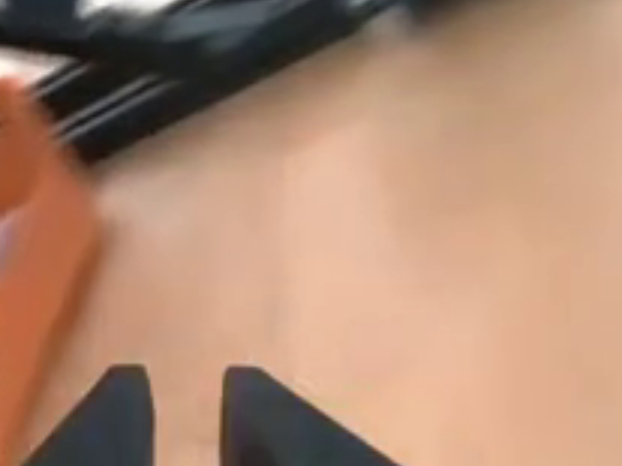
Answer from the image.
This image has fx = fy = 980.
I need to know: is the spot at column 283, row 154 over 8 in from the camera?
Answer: yes
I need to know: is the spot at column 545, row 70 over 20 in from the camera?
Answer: no
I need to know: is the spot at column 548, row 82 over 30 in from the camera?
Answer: no
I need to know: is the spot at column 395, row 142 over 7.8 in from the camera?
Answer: yes
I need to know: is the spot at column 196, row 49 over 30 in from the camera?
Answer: no
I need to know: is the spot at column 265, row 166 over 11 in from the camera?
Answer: yes
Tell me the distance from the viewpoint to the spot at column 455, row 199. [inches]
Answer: 14.8 in
